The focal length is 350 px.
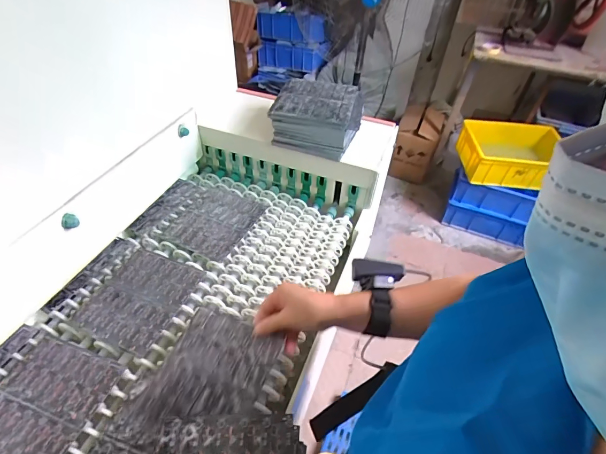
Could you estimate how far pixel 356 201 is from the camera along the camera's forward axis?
765 mm

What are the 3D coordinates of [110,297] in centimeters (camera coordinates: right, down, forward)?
(-31.2, 11.5, 57.5)

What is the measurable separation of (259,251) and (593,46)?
1.851 m

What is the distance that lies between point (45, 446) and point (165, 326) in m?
0.191

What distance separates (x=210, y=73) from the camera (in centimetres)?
88.3

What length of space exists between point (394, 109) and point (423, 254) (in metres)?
1.169

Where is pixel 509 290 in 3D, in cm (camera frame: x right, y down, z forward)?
(14.2, 4.4, 24.2)

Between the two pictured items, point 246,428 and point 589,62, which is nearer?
point 246,428

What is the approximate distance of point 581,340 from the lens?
0.084m

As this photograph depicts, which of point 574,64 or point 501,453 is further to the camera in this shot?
point 574,64

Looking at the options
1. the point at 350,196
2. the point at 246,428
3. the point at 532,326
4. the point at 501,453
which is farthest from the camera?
the point at 350,196

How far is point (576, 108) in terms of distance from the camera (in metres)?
1.770

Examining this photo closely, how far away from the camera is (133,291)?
0.586m

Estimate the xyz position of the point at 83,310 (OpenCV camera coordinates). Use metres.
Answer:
(-0.343, 0.131, 0.554)

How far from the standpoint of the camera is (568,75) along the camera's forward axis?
1643mm

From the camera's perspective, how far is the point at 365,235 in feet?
3.364

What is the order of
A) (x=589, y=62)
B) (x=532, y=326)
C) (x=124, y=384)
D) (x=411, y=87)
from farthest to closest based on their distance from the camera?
(x=411, y=87)
(x=589, y=62)
(x=124, y=384)
(x=532, y=326)

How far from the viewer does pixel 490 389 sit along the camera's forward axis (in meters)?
0.216

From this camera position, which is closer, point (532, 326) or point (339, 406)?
point (532, 326)

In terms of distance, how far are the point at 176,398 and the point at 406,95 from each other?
2534 millimetres

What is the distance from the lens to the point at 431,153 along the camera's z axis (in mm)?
2135

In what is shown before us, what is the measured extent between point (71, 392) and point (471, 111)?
2264mm

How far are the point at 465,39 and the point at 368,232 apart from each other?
68.52 inches
